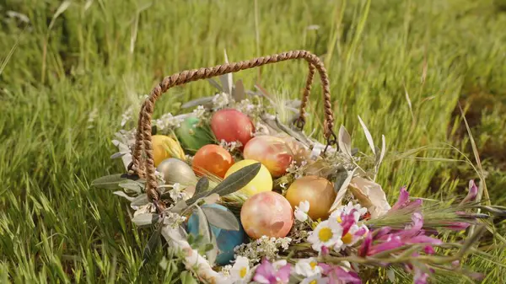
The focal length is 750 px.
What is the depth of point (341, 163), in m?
0.73
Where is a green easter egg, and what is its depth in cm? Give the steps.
Position in the image: (194, 135)
Edges: (176, 129), (213, 142)
Apparent size = sqrt((213 - 176)**2 + (142 - 129)**2) = 39 px
Real size ~ 4.3 cm
Depth = focal length * real size / apparent size = 750 * 4.3 / 39 = 82.7 cm
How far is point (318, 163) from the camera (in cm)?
74.2
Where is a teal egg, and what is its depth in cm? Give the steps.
Position in the image: (221, 237)
Edges: (192, 214), (233, 249)
Apparent size = sqrt((233 - 192)**2 + (249 - 214)**2) = 54 px
Real size ~ 4.8 cm
Depth = focal length * real size / apparent size = 750 * 4.8 / 54 = 66.7 cm
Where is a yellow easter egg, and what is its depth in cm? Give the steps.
Position in the image: (256, 181)
Edges: (232, 165), (271, 190)
Apparent size = sqrt((271 - 232)**2 + (190 - 165)**2) = 46 px
Real size ~ 4.5 cm
Depth = focal length * real size / apparent size = 750 * 4.5 / 46 = 73.4 cm
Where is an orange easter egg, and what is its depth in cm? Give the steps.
Position in the image: (212, 160)
Edges: (193, 160), (233, 160)
Apparent size = 233 - 193 = 40 px
Real size ~ 4.0 cm
Depth = focal length * real size / apparent size = 750 * 4.0 / 40 = 75.0 cm
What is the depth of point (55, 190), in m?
0.80
